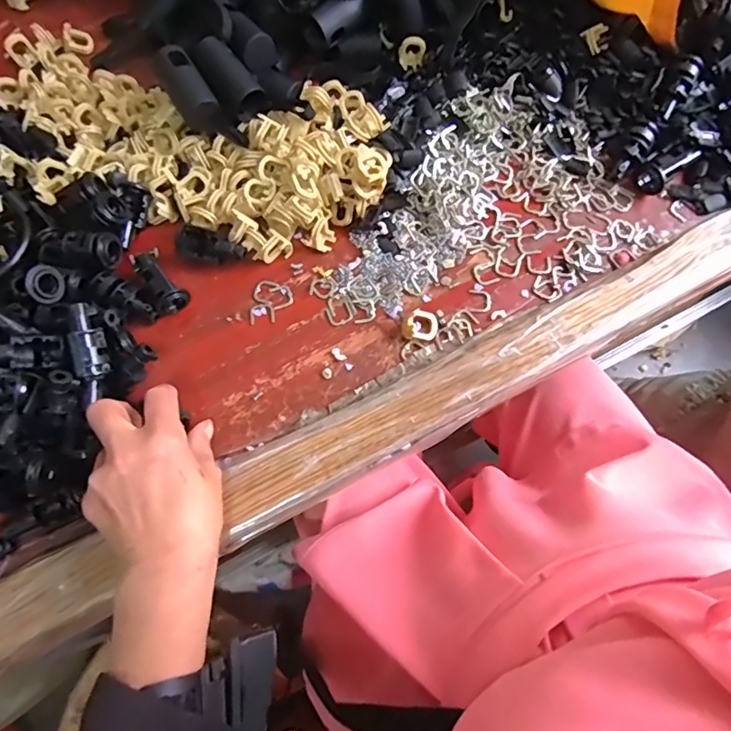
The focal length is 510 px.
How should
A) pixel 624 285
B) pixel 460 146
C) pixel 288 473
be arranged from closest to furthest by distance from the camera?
pixel 288 473 → pixel 624 285 → pixel 460 146

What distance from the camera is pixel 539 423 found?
0.489 m

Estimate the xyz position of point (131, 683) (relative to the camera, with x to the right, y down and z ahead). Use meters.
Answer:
(-0.110, 0.149, 0.244)

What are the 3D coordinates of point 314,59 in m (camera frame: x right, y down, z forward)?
(-0.046, -0.278, 0.456)

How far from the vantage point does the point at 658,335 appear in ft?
3.218

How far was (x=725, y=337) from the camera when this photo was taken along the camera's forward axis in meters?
1.057

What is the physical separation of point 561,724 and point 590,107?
460 millimetres

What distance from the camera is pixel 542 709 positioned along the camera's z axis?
16.9 centimetres

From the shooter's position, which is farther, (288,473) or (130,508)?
(288,473)

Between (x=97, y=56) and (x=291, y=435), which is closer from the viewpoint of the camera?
(x=291, y=435)

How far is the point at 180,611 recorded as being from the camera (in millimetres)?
267

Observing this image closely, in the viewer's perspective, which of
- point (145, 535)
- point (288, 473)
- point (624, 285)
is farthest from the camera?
point (624, 285)

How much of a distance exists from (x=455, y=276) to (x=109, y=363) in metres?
0.264

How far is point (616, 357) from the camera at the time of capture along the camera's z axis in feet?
3.312

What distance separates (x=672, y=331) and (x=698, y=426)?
0.313 meters

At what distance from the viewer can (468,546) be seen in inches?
14.35

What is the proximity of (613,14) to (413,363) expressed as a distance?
1.171 feet

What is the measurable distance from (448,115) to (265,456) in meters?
0.321

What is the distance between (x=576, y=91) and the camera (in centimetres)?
43.9

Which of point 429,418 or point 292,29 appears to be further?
point 292,29

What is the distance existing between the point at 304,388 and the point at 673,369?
969mm

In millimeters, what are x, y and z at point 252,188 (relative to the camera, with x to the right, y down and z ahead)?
(-92, -144, 413)

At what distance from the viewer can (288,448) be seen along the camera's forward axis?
13.88 inches
